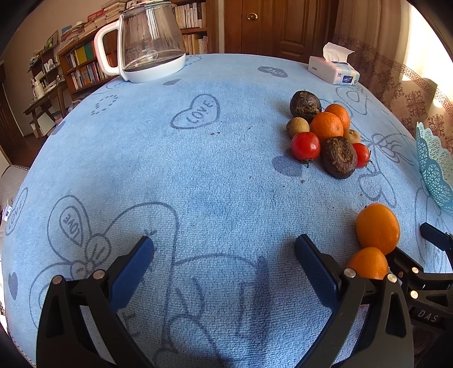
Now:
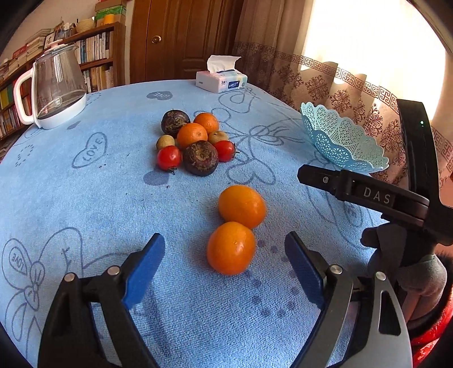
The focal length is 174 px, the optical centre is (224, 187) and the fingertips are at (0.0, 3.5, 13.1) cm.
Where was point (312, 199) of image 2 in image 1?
[416, 233]
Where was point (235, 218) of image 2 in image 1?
[377, 245]
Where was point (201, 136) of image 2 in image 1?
[340, 131]
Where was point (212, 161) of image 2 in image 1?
[352, 165]
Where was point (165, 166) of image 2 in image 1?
[301, 155]
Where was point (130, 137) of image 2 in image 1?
[250, 108]
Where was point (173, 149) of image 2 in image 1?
[312, 137]
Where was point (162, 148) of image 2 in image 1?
[298, 132]
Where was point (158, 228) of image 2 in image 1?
[290, 233]
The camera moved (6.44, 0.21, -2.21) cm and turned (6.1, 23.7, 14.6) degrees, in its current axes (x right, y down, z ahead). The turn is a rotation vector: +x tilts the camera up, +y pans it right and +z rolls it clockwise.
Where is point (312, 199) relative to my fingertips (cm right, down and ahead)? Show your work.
Match in image 1: (416, 233)
Lens distortion: too large to triangulate
Estimated depth ≈ 19.9 cm
Right of the camera ≈ 11.0 cm
Down from the camera ≈ 1.5 cm
Offset = (right, down, depth) − fingertips = (11.0, 1.5, 19.9) − (0.0, 3.5, 13.1) = (11.0, -2.0, 6.8) cm
Is that point where the fingertips would close? no
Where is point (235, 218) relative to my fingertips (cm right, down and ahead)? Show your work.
Match in image 1: (377, 245)
Lens distortion: too large to triangulate
Estimated depth ≈ 14.2 cm
Right of the camera = (x − centre x) × depth ÷ focal length = (235 − 224) × 14.2 ÷ 174 = 0.9 cm
Down from the camera = (y − centre y) × depth ÷ focal length = (218 − 187) × 14.2 ÷ 174 = 2.5 cm
Offset = (right, down, depth) − fingertips = (0.9, 2.5, 14.2) − (0.0, 3.5, 13.1) = (0.9, -1.0, 1.1) cm
Is that point where the fingertips would close? maybe
